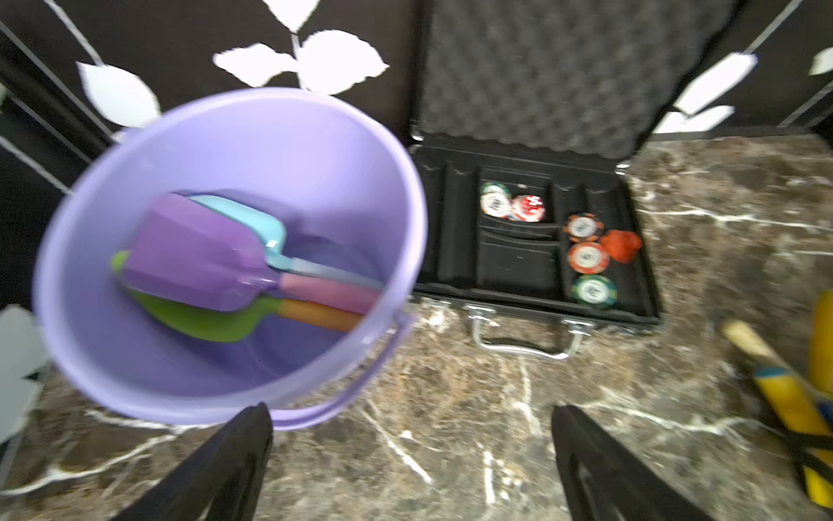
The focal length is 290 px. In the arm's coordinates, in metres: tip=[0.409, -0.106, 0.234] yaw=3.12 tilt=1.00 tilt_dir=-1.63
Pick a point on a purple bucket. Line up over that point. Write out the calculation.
Purple bucket: at (284, 150)
Where the gripper would land: (396, 430)
Offset right in the picture ≈ -0.103 m
Offset up in the picture ≈ 0.194 m
Picture right, in the arm's axes = (cos(yaw), sin(yaw)) = (cos(3.12), sin(3.12)) = (-1.000, 0.022)
Picture up, in the arm's axes = (-sin(yaw), cos(yaw)) = (-0.022, -1.000)
Move = offset right · picture right + offset up · picture up = -0.103 · (-1.000, 0.022) + 0.194 · (-0.022, -1.000) = (0.099, -0.196) m
Goal = tip + move = (0.409, -0.106) + (0.099, -0.196) = (0.508, -0.302) m
Length of the move = √(0.099² + (-0.196)²) = 0.220 m
Lined up before the move (within 0.02 m)? 0.220 ≥ 0.02, so no
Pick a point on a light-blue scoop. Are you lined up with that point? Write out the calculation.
Light-blue scoop: at (264, 225)
Where the gripper would land: (396, 430)
Offset right in the picture ≈ -0.119 m
Offset up in the picture ≈ 0.142 m
Picture right, in the arm's axes = (cos(yaw), sin(yaw)) = (cos(3.12), sin(3.12)) = (-1.000, 0.022)
Picture up, in the arm's axes = (-sin(yaw), cos(yaw)) = (-0.022, -1.000)
Move = offset right · picture right + offset up · picture up = -0.119 · (-1.000, 0.022) + 0.142 · (-0.022, -1.000) = (0.116, -0.145) m
Goal = tip + move = (0.409, -0.106) + (0.116, -0.145) = (0.525, -0.251) m
Length of the move = √(0.116² + (-0.145)²) = 0.186 m
Lined up (within 0.02 m)? 0.186 ≥ 0.02, so no
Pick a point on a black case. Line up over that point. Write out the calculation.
Black case: at (551, 84)
Where the gripper would land: (396, 430)
Offset right in the picture ≈ 0.171 m
Offset up in the picture ≈ 0.328 m
Picture right, in the arm's axes = (cos(yaw), sin(yaw)) = (cos(3.12), sin(3.12)) = (-1.000, 0.022)
Picture up, in the arm's axes = (-sin(yaw), cos(yaw)) = (-0.022, -1.000)
Move = offset right · picture right + offset up · picture up = 0.171 · (-1.000, 0.022) + 0.328 · (-0.022, -1.000) = (-0.178, -0.324) m
Goal = tip + move = (0.409, -0.106) + (-0.178, -0.324) = (0.231, -0.430) m
Length of the move = √((-0.178)² + (-0.324)²) = 0.370 m
Lined up before the move (within 0.02 m)? 0.370 ≥ 0.02, so no
